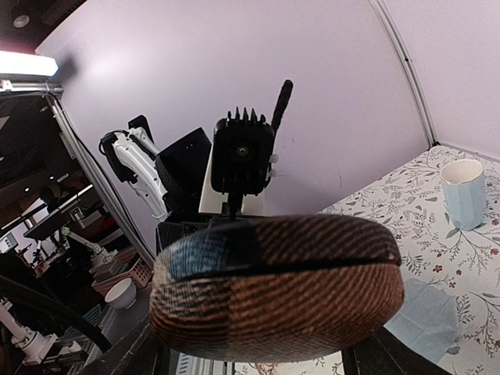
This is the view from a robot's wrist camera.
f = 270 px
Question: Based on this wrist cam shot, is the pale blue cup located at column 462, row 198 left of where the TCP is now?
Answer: No.

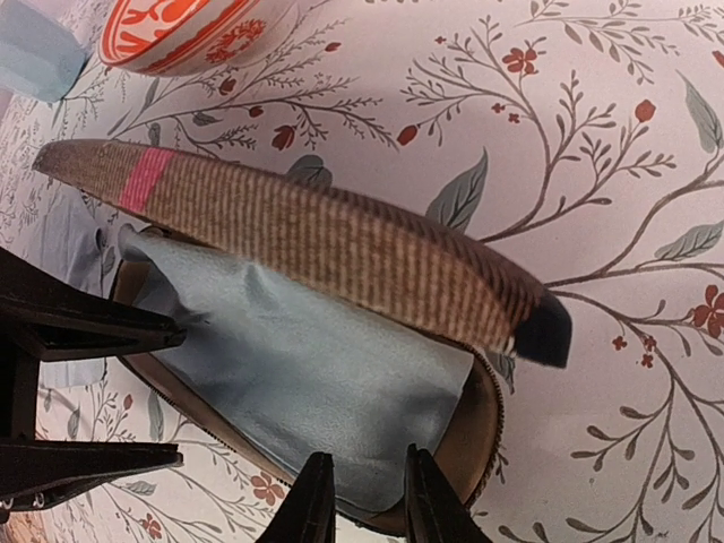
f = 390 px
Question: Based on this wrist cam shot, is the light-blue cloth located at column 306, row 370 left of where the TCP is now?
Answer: Yes.

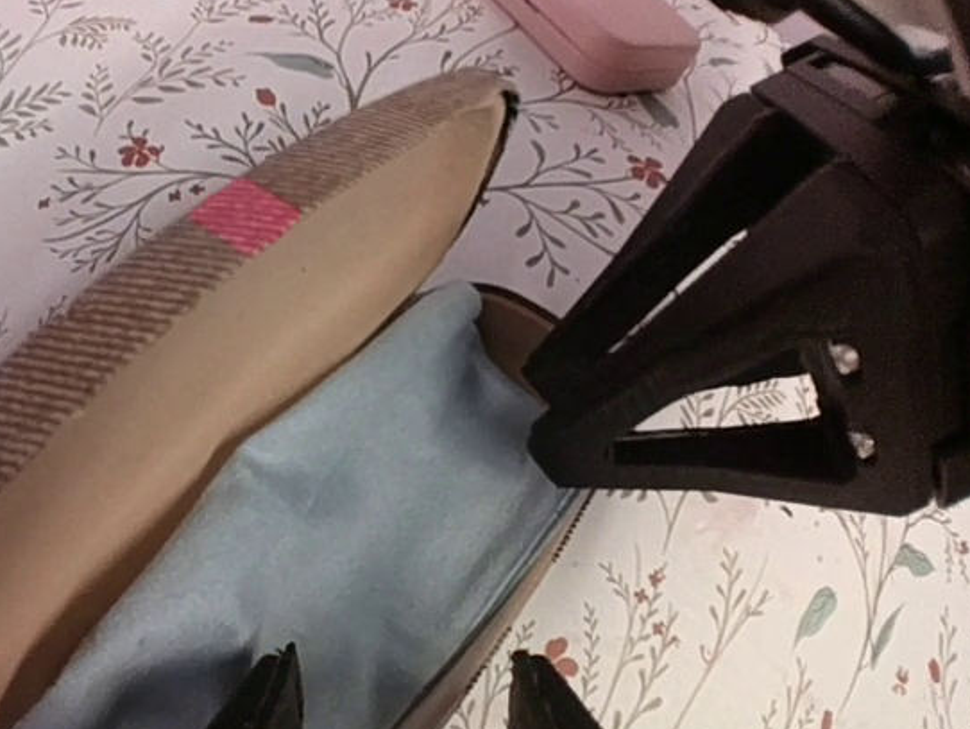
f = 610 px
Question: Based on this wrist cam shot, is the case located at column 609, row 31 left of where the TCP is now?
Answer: No.

